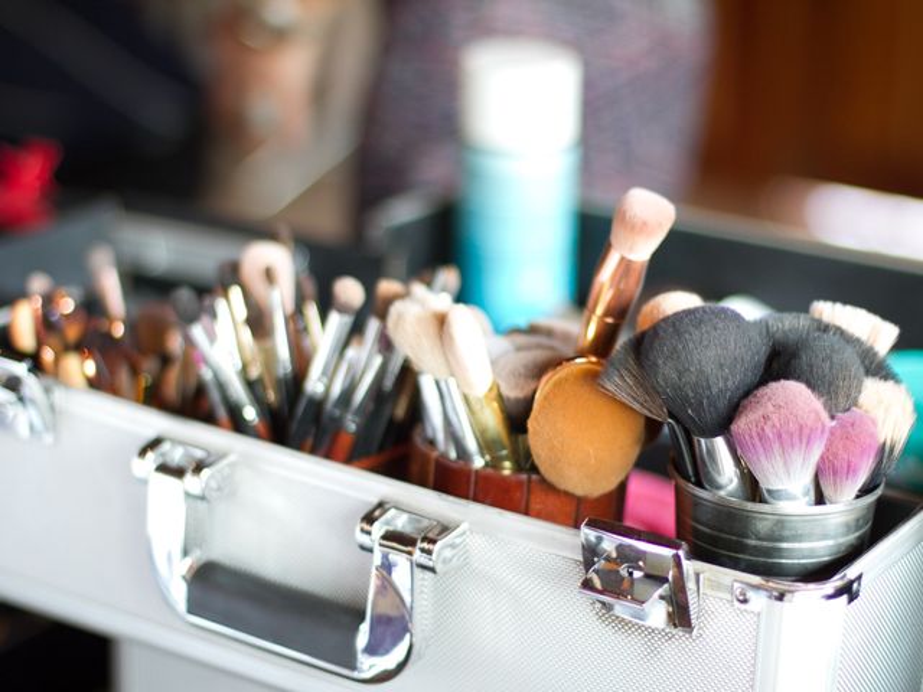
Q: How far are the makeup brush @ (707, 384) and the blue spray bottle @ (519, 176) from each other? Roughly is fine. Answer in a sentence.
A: My estimate is 0.41 m.
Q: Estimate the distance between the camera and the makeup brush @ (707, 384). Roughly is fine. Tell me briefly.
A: Somewhere near 0.68 m.
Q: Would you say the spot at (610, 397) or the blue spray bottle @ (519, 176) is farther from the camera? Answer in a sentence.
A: That's the blue spray bottle @ (519, 176).
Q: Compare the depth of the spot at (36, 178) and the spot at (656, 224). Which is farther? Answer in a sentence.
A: That's the spot at (36, 178).
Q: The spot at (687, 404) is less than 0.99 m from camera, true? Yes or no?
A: yes
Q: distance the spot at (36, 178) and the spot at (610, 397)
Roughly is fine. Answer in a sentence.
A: The distance is about 0.56 m.
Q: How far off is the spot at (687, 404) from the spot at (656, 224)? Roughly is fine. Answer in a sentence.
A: My estimate is 0.08 m.
